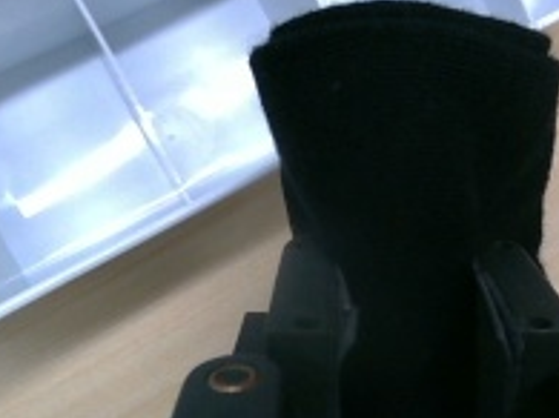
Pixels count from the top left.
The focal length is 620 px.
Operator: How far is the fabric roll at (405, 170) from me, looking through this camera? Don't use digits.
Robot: eight centimetres
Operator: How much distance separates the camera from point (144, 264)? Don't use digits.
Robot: twenty-three centimetres
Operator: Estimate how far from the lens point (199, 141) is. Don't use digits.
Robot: twenty-three centimetres
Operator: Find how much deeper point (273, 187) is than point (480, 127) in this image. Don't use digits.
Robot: sixteen centimetres
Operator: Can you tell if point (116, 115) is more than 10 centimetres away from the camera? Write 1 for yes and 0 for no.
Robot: 1
